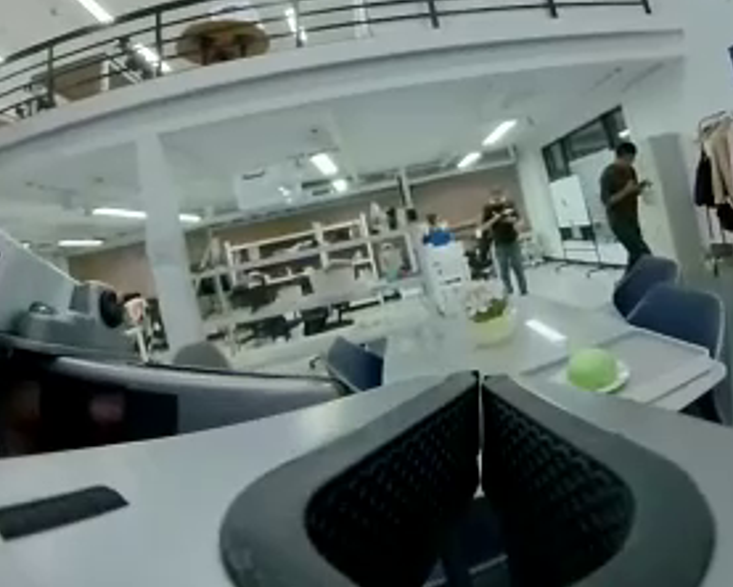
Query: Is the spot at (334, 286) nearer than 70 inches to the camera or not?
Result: No
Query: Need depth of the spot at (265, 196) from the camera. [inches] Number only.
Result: 123
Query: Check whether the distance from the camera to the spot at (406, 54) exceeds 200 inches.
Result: No
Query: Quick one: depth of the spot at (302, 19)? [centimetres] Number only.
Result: 315
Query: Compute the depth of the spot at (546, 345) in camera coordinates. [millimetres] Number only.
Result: 1042
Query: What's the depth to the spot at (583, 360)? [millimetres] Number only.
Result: 697
